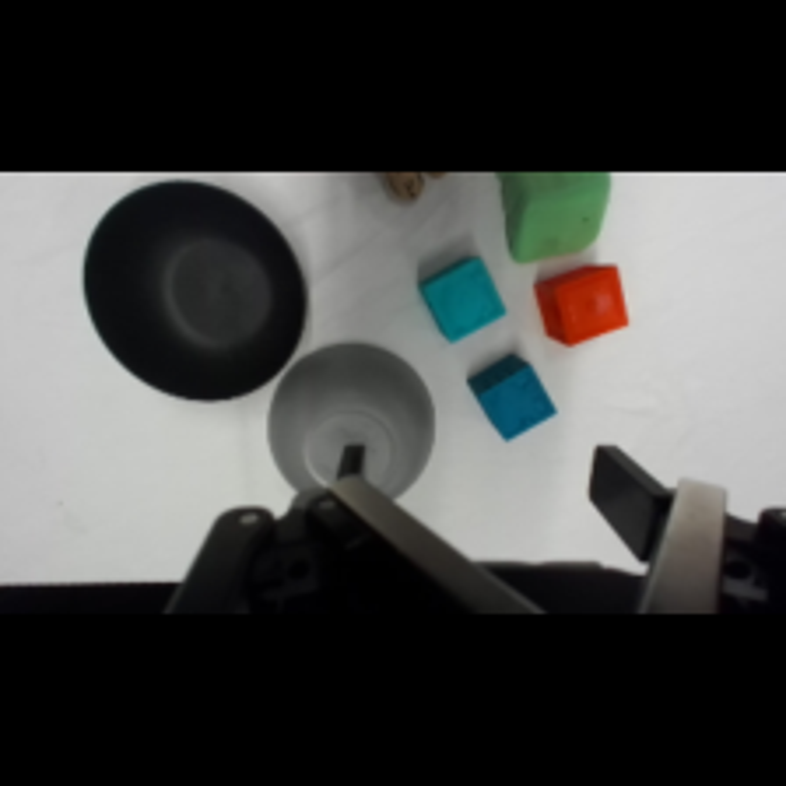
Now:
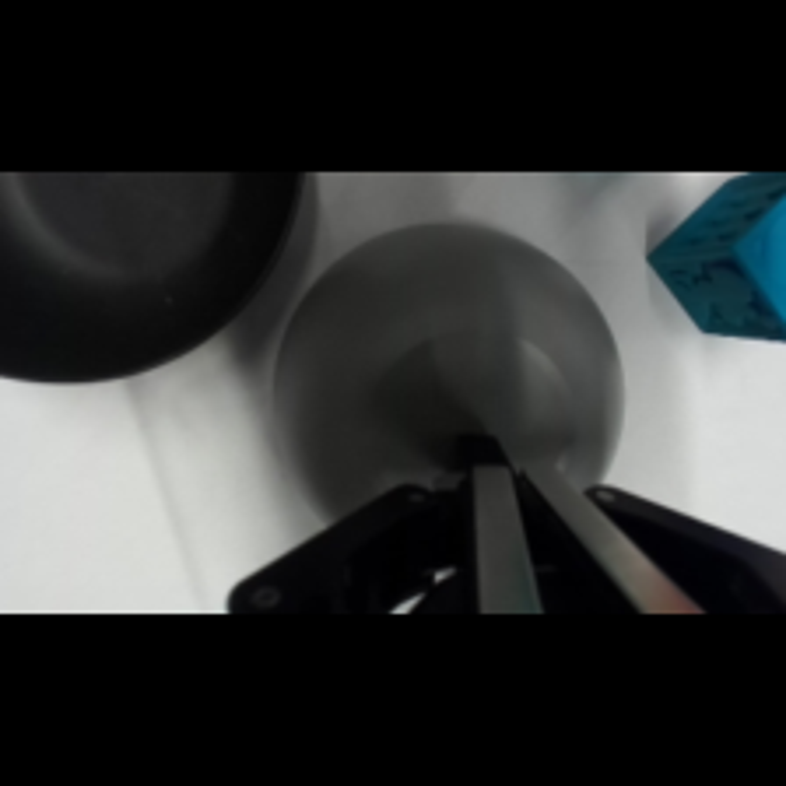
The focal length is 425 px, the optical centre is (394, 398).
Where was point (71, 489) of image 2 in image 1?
[160, 434]
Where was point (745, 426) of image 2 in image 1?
[505, 471]
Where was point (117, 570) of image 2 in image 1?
[173, 477]
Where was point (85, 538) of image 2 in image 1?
[161, 459]
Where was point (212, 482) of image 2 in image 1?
[230, 444]
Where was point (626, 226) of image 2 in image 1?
[456, 364]
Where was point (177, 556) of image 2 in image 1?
[204, 477]
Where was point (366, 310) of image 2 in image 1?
[317, 388]
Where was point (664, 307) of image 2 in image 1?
[471, 405]
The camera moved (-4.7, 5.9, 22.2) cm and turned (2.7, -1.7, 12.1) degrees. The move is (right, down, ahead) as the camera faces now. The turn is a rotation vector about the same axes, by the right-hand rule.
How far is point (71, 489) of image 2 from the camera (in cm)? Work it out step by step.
In image 1: (160, 434)
Lens distortion: small
With the camera's turn undone = (160, 434) rotated by (-2.7, 1.7, -12.1) degrees = (189, 500)
Disparity in x = 189 - 71 = 118 px
Pixels from centre = 189 - 394 = -205 px
Depth = (focal length × move right - pixels from centre × move ahead) / disparity = (425 × (-4.7) - (-205) × 22.2) / 118 = (-1997.5 - (-4551)) / 118 = 2553.5 / 118 = 21.6 cm
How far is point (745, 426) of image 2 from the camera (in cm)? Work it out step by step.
In image 1: (505, 471)
Lens distortion: small
With the camera's turn undone = (505, 471) rotated by (-2.7, 1.7, -12.1) degrees = (535, 466)
Disparity in x = 535 - 745 = -210 px
Pixels from centre = 535 - 394 = 141 px
Depth = (focal length × move right - pixels from centre × move ahead) / disparity = (425 × (-4.7) - 141 × 22.2) / (-210) = (-1997.5 - 3130.2) / (-210) = -5127.7 / (-210) = 24.4 cm
